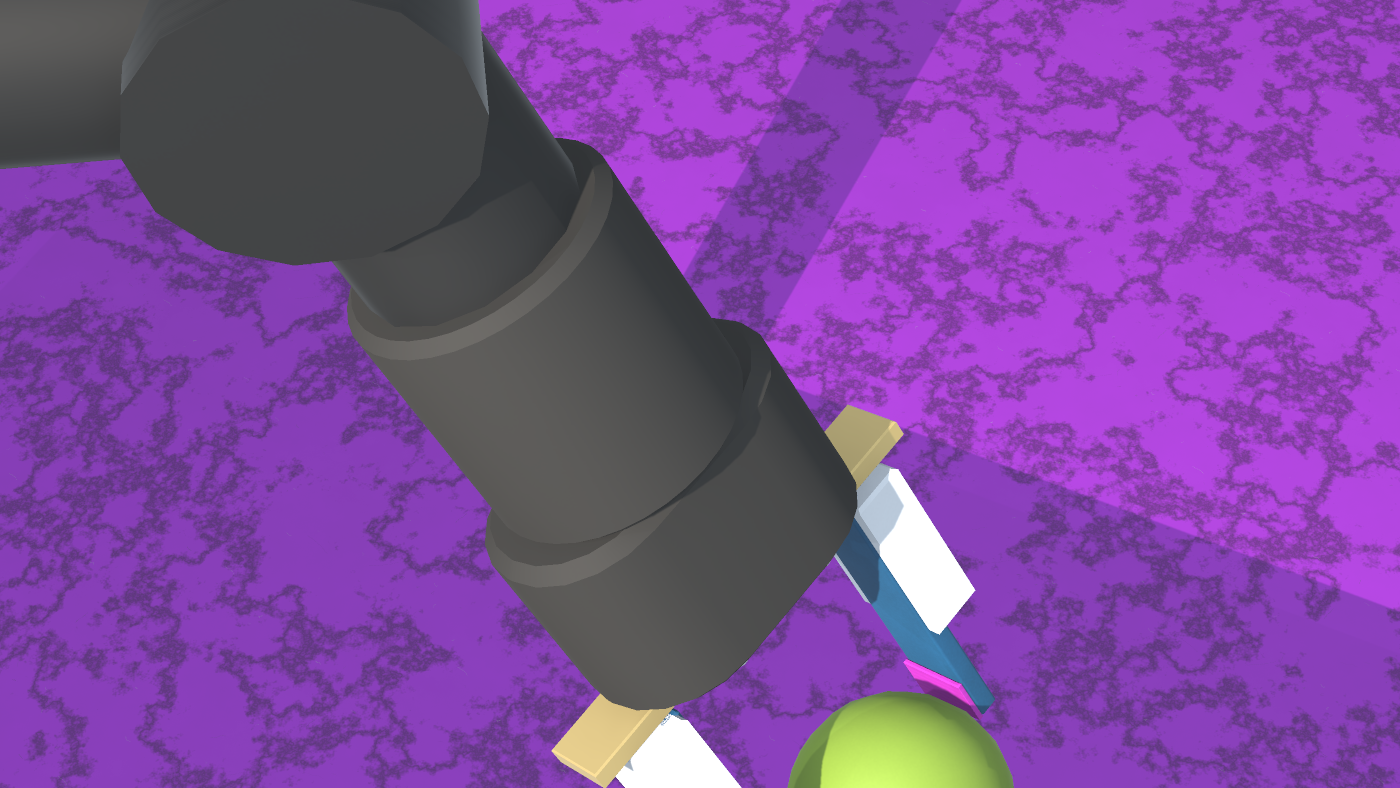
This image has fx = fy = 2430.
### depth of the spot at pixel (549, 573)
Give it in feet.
Roughly 1.9 feet from the viewpoint.

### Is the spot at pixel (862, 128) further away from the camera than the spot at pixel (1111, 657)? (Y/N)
Y

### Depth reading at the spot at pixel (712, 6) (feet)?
7.7 feet or so.

